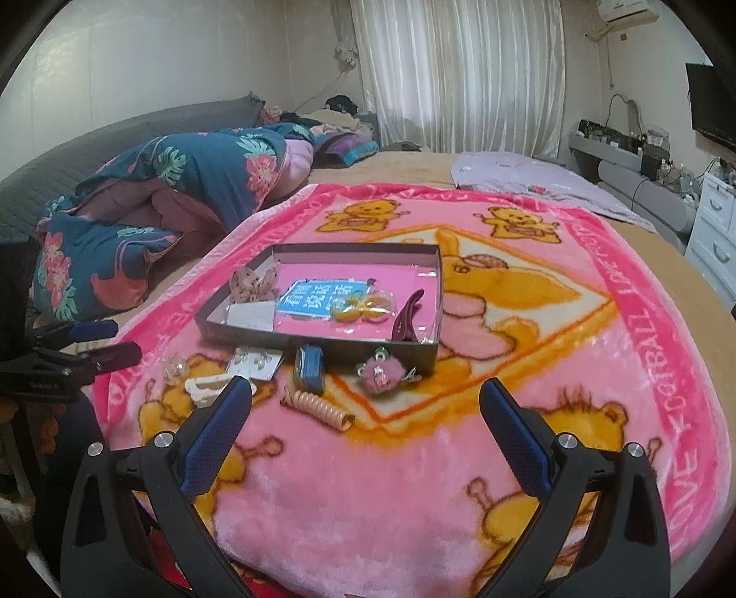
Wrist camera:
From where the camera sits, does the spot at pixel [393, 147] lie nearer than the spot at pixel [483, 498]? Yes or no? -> No.
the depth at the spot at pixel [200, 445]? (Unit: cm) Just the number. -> 6.5
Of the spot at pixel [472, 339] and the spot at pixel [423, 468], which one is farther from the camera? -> spot at pixel [472, 339]
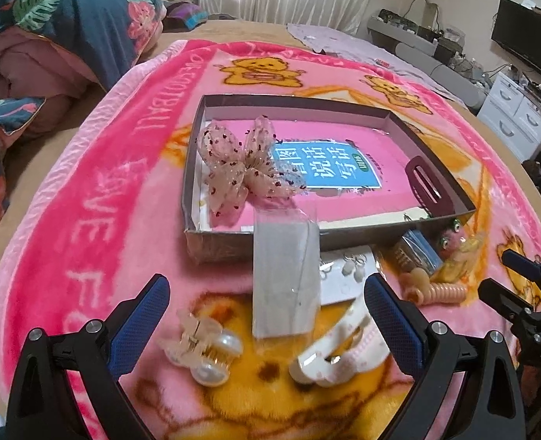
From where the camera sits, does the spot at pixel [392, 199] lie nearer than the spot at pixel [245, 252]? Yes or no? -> No.
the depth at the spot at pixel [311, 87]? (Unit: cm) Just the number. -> 42.4
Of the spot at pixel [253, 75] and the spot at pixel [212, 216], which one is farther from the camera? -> spot at pixel [253, 75]
